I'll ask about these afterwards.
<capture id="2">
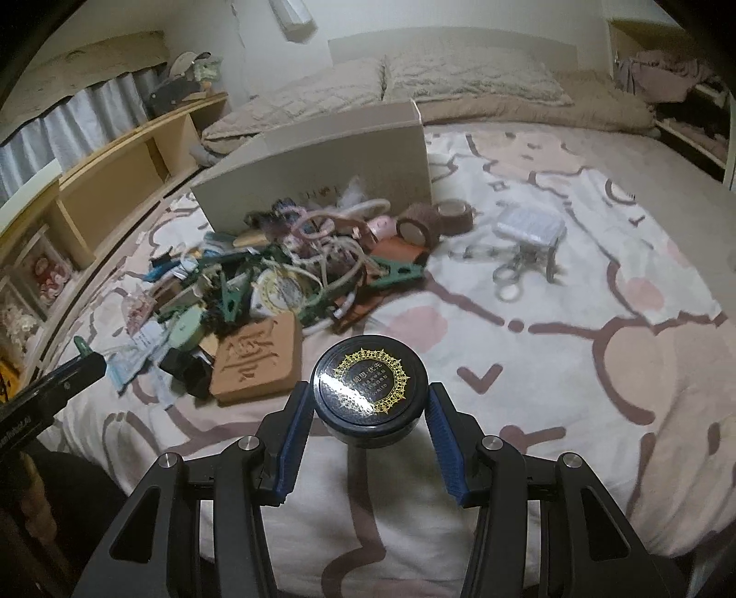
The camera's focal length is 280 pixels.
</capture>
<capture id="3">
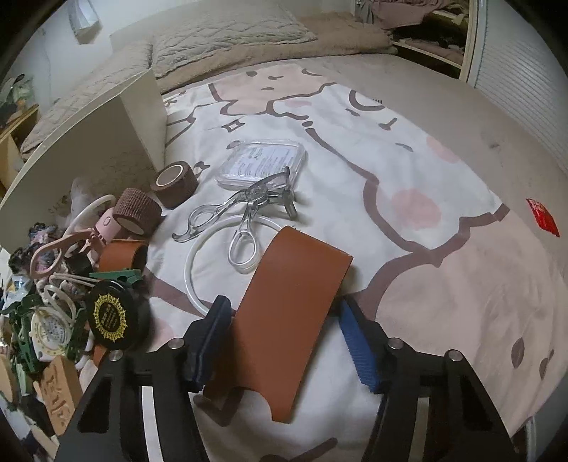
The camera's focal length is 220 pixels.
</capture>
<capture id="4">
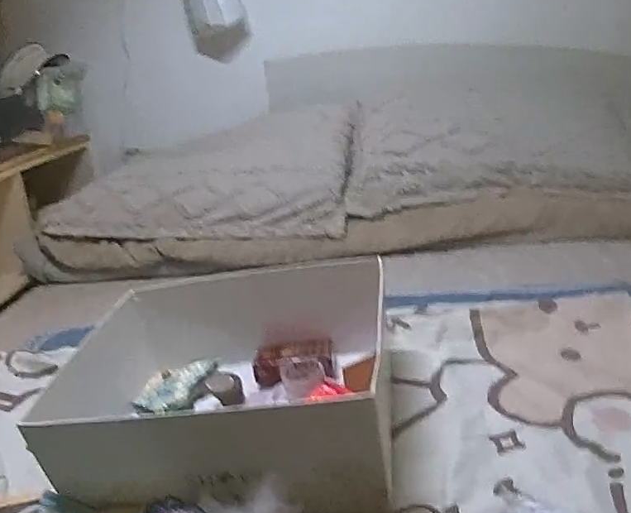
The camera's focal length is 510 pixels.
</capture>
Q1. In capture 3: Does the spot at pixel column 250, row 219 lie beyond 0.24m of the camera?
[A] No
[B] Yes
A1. A

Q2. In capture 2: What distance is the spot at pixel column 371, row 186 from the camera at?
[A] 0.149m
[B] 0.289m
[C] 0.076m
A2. B

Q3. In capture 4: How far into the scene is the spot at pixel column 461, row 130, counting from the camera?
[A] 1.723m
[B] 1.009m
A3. B

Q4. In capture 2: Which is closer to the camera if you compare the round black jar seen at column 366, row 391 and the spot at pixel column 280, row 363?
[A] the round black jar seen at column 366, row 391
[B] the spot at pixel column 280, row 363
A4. A

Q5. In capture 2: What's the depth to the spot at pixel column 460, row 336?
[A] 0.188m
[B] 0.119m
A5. A

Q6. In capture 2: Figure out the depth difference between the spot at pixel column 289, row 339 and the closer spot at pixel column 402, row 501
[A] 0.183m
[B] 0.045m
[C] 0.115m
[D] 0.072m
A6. D

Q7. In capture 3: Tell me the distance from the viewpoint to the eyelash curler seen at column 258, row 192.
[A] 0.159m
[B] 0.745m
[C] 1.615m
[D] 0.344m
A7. A

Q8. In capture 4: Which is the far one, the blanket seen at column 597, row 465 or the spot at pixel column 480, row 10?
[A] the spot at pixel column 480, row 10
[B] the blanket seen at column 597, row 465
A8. A

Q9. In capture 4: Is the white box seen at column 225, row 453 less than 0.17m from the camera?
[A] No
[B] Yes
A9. A

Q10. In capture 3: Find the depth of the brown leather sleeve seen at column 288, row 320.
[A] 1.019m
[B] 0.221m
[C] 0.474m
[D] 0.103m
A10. D

